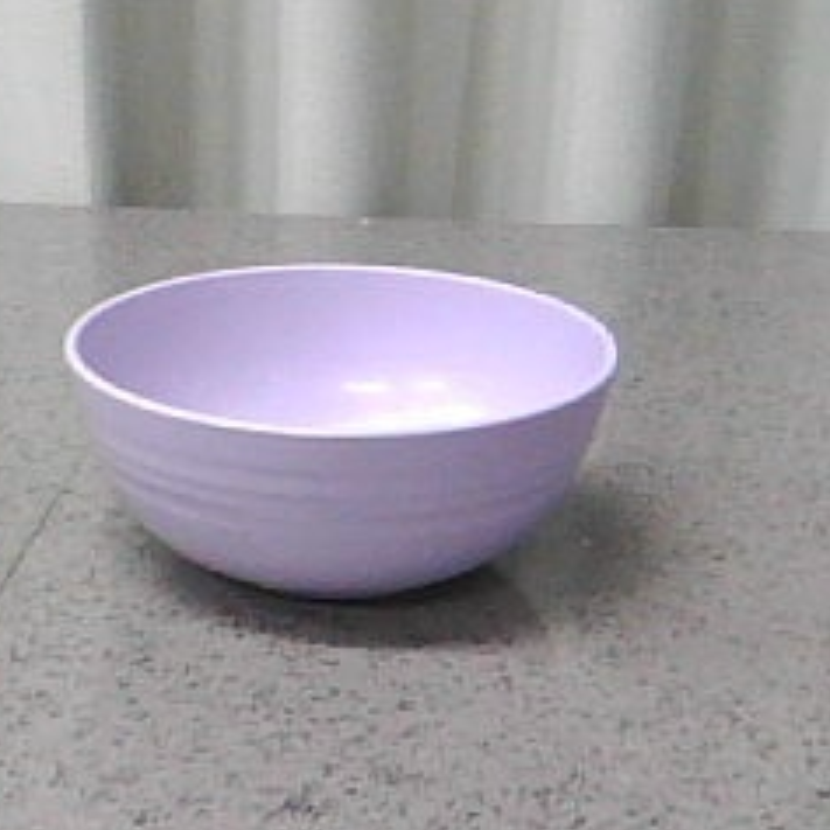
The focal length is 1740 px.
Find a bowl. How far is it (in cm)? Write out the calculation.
Location: (327, 471)
Opposite edges: (96, 430), (593, 430)
Span in pixels = 593 − 96 = 497 px
Real span ≈ 11.2 cm
Distance from the camera = focal length × real span ÷ span in pixels = 1740 × 11.2 ÷ 497 = 39.2 cm
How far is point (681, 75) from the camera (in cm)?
75.5
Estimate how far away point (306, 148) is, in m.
0.778
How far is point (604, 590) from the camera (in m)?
0.427
